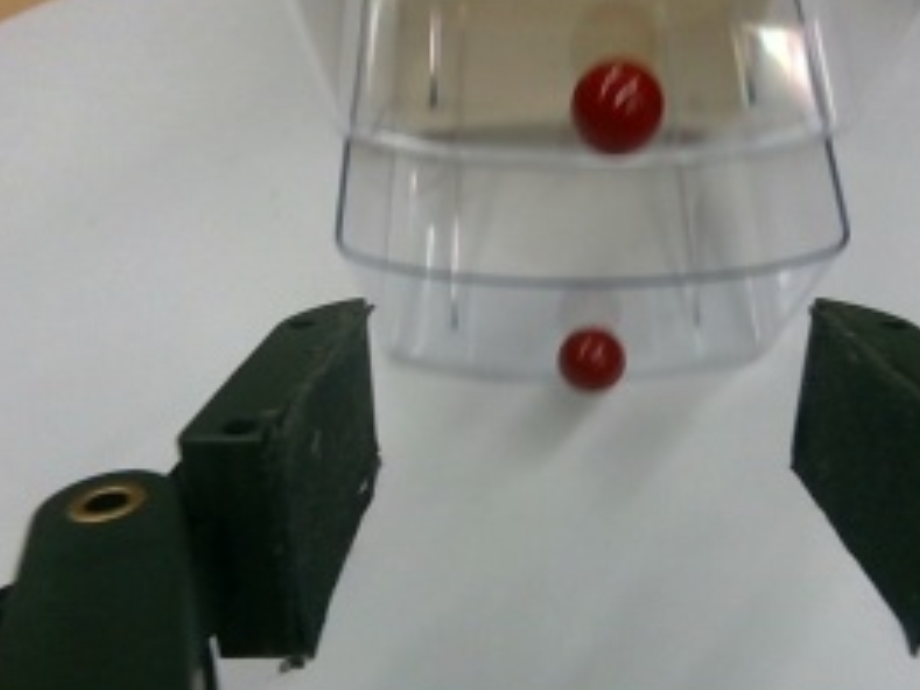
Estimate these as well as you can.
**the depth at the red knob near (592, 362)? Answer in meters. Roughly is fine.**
0.19

